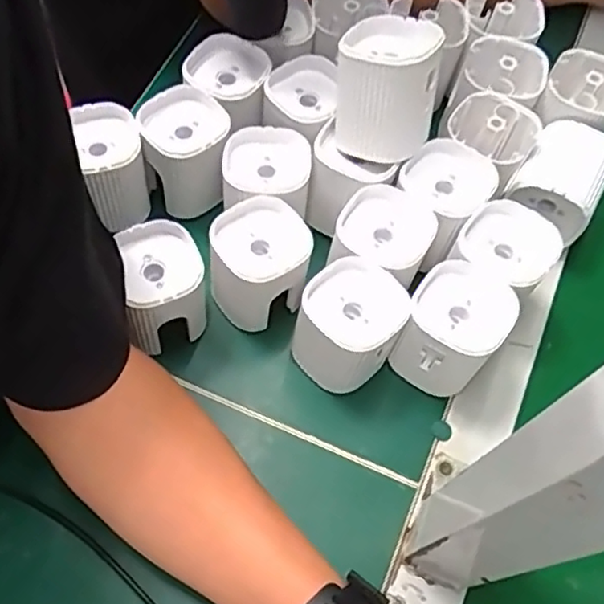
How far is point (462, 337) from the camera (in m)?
0.354
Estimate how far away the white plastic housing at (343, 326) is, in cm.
38.5
